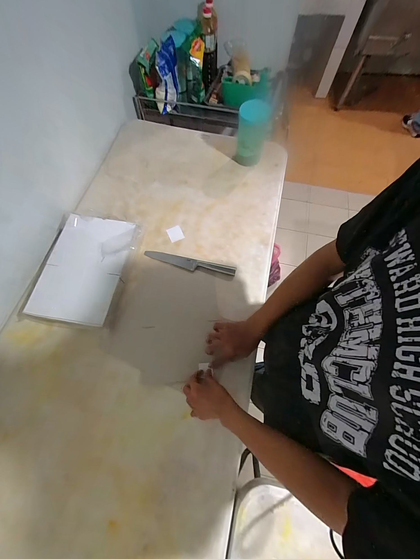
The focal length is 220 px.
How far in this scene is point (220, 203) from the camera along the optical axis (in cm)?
85.1

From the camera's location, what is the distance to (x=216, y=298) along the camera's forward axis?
701 mm

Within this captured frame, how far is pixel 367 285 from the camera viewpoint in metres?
0.261

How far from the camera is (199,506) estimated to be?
50.8 centimetres

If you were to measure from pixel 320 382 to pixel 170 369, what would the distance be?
0.434 m

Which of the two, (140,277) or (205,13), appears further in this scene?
(205,13)

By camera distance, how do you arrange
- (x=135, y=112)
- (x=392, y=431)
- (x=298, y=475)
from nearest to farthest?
1. (x=392, y=431)
2. (x=298, y=475)
3. (x=135, y=112)

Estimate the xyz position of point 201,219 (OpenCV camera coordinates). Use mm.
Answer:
(-31, -220, 827)

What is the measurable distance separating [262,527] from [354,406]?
1.531 ft

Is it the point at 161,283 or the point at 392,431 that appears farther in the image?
the point at 161,283

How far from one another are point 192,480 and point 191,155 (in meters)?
1.075

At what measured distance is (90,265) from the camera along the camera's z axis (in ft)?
2.303

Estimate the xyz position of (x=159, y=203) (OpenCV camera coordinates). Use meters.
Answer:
(-0.194, -0.291, 0.859)

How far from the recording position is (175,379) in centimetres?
61.8

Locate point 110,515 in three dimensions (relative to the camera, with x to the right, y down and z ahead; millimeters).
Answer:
(-223, 530, 504)

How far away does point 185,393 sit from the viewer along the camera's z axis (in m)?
0.587

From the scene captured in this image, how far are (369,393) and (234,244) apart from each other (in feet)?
2.024

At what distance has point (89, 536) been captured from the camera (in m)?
0.486

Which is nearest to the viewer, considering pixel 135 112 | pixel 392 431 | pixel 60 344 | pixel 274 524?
pixel 392 431

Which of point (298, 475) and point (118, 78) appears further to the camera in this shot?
point (118, 78)

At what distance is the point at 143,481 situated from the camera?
0.528 metres

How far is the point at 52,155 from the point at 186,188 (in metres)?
0.466

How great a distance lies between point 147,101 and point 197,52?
0.928ft
